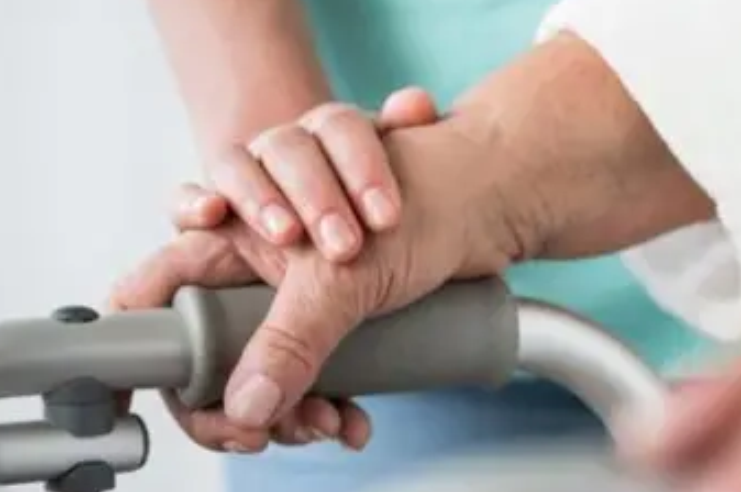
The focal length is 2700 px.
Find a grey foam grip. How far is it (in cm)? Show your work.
Pixel: (370, 350)
Endpoints: (194, 341), (515, 341)
Size in the image = 515 - 194 = 321 px
True size ≈ 11.5 cm
Distance = focal length * true size / size in the image = 2700 * 11.5 / 321 = 96.7 cm
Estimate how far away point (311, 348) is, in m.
0.942
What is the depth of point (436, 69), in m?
1.264
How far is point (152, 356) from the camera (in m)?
0.920
